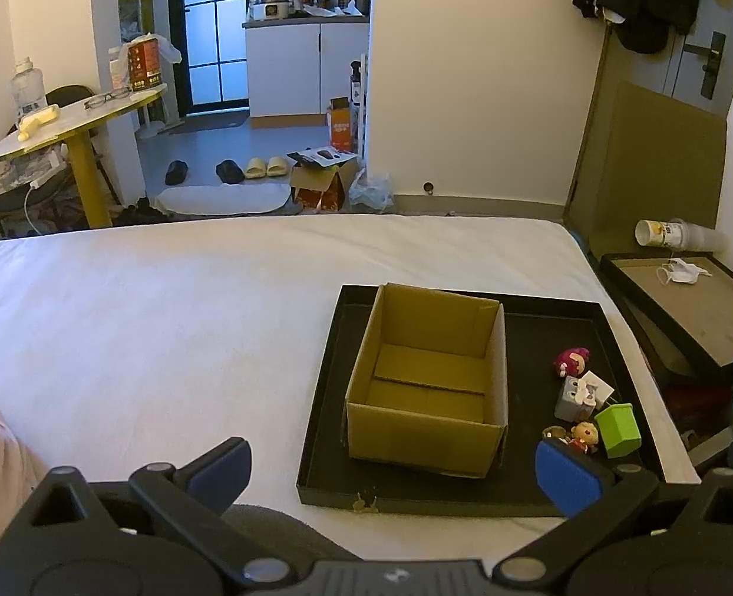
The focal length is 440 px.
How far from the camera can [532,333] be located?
641mm

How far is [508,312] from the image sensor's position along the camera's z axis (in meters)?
0.677

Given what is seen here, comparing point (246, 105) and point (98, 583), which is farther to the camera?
point (246, 105)

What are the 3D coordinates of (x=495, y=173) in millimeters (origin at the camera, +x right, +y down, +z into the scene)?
(564, -564, 1848)

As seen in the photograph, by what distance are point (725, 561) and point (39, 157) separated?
208.5 cm

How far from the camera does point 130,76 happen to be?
41.13 inches

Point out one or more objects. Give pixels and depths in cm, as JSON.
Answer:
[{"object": "white bed", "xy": [165, 319], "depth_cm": 66.7}, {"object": "black tray", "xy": [319, 390], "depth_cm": 52.7}, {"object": "cardboard box", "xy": [428, 381], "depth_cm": 55.2}]

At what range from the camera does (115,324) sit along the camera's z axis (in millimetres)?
660

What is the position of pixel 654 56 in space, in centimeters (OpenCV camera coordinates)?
(96.3, -86.8, 110.7)

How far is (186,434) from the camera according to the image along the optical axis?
19.46 inches

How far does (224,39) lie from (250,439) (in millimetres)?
3399

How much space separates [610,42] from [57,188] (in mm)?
2218

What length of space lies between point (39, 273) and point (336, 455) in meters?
0.810

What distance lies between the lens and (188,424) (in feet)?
1.661

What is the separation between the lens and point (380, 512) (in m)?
0.424

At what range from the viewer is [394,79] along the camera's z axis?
1603mm

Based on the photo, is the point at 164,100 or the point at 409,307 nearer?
the point at 409,307

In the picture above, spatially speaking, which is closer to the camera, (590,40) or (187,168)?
(590,40)
